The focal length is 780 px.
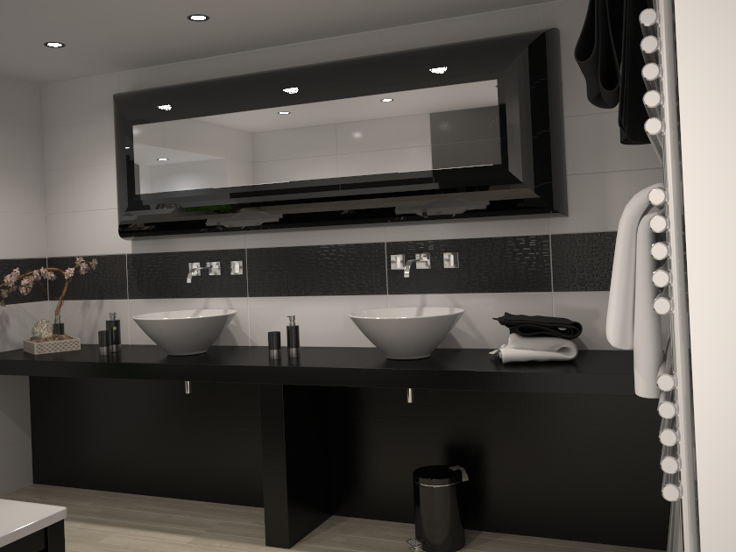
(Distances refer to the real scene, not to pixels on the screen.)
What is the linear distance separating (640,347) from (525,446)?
270 cm

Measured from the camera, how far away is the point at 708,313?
0.73 meters

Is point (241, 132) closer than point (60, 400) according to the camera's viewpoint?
Yes

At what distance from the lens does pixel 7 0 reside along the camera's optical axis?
334cm

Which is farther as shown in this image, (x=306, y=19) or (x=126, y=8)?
(x=306, y=19)

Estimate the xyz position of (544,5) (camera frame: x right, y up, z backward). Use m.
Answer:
(0.86, 1.31, -3.71)

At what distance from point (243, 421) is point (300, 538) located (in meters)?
0.78

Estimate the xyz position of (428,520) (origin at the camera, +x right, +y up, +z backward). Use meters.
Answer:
(0.27, -1.09, -3.52)

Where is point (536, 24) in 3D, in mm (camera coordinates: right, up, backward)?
(821, 1226, -3735)

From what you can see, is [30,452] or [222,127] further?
[30,452]

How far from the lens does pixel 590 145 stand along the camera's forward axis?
144 inches

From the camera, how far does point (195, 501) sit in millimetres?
4406

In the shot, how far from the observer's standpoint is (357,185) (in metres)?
3.87

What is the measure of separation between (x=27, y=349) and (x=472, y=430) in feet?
8.79

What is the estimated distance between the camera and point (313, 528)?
12.7ft

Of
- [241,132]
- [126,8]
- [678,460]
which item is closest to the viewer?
[678,460]

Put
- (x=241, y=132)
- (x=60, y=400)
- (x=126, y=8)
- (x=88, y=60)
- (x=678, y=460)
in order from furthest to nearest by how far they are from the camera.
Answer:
1. (x=60, y=400)
2. (x=88, y=60)
3. (x=241, y=132)
4. (x=126, y=8)
5. (x=678, y=460)

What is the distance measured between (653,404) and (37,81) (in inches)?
161

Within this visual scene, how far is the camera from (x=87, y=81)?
4.82 m

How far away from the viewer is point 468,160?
3.63 meters

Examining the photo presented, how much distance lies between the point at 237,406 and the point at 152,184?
1.32m

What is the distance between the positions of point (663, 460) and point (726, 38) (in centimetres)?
54

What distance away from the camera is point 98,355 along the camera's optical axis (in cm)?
432
